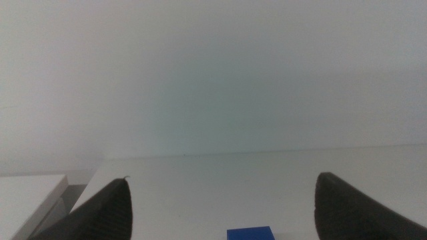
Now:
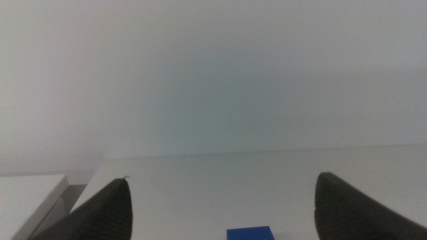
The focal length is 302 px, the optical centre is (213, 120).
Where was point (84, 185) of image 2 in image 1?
[84, 185]
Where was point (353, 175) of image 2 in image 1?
[353, 175]
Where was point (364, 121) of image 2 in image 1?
[364, 121]
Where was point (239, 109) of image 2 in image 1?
[239, 108]
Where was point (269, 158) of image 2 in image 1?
[269, 158]
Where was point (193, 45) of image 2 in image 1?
[193, 45]
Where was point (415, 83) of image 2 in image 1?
[415, 83]
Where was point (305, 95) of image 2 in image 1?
[305, 94]
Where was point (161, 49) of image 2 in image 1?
[161, 48]
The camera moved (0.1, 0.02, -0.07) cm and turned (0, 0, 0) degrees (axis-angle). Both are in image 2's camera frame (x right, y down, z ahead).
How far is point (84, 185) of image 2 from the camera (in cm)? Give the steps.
Same point in image 1: (84, 185)
Lens distortion: small
Corrected for the turn = (84, 185) rotated by (0, 0, 0) degrees = (84, 185)
Disparity in x = 84 - 84 = 0 px, too small to triangulate
Estimated depth ≈ 62.8 cm
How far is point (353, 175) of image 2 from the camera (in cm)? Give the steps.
Same point in image 1: (353, 175)
Lens distortion: small
Corrected for the turn = (353, 175) rotated by (0, 0, 0) degrees = (353, 175)
Disparity in x = 353 - 353 = 0 px, too small to triangulate
Estimated depth ≈ 55.8 cm
